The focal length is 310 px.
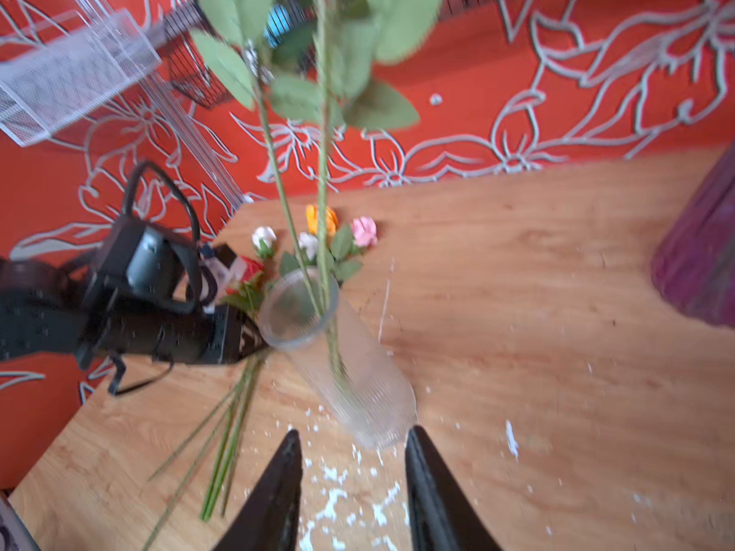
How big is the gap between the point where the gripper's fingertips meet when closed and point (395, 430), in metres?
0.256

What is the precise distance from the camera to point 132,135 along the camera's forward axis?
675mm

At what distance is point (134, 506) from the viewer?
0.406 metres

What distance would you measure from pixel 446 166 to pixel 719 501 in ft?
1.723

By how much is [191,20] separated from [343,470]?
731 millimetres

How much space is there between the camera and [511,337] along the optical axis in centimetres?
36.7

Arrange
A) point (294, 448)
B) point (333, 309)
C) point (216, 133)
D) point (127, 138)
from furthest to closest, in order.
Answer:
point (216, 133), point (127, 138), point (333, 309), point (294, 448)

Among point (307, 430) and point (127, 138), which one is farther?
point (127, 138)

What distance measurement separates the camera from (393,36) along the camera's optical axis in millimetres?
158

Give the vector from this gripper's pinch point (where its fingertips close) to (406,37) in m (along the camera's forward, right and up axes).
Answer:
(0.061, 0.025, 0.163)

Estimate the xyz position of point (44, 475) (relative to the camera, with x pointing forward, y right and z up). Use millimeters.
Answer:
(497, -534, -310)

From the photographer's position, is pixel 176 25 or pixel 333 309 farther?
pixel 176 25

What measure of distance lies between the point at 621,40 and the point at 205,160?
0.871m

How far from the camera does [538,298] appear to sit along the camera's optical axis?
0.386 meters

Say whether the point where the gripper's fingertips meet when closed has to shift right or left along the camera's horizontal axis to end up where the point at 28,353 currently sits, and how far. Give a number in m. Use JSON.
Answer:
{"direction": "left", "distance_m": 0.262}

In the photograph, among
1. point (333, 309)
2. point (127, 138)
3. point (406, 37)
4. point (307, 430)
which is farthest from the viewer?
point (127, 138)

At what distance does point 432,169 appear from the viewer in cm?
62.7

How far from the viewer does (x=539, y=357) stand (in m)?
0.345

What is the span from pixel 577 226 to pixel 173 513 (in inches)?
24.64

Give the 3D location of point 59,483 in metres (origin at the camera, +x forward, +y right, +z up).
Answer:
(0.476, -0.486, -0.308)

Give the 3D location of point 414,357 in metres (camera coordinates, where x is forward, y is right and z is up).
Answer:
(0.397, 0.058, -0.096)

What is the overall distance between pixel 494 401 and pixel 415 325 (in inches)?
5.08

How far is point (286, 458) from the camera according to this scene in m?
0.079

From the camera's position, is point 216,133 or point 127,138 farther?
point 216,133

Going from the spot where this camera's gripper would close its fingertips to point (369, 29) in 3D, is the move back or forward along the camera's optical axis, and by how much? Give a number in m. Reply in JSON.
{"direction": "forward", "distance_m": 0.061}

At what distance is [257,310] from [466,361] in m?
0.368

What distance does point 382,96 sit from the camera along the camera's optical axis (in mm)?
199
